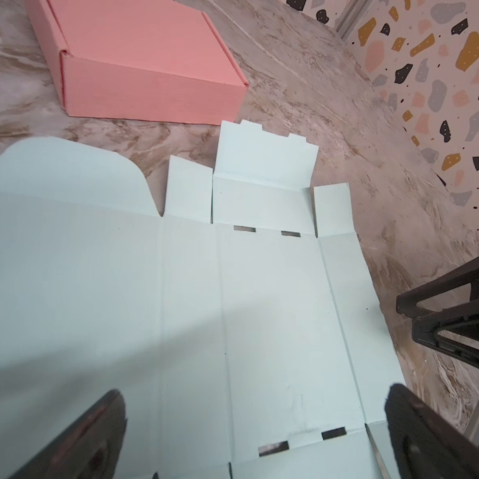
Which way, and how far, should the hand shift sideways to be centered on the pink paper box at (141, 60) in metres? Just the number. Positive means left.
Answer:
+0.079
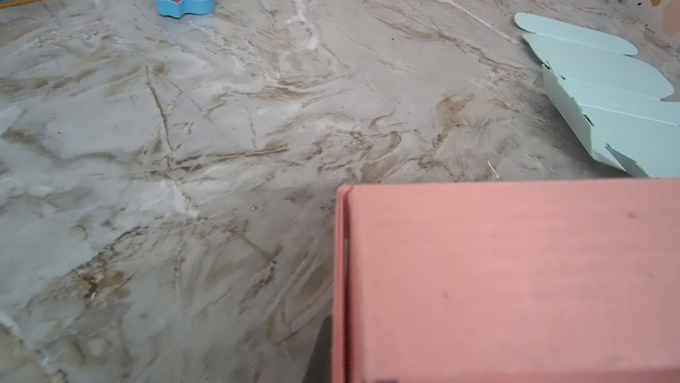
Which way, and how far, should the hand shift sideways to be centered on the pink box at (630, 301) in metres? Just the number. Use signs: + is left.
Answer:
-0.049
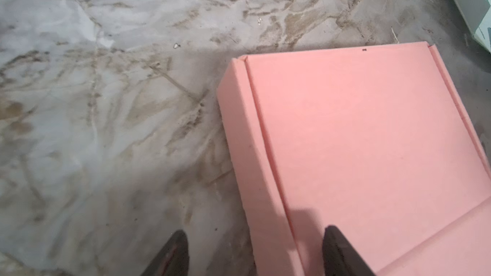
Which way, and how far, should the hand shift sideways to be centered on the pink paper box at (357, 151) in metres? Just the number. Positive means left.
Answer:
-0.051
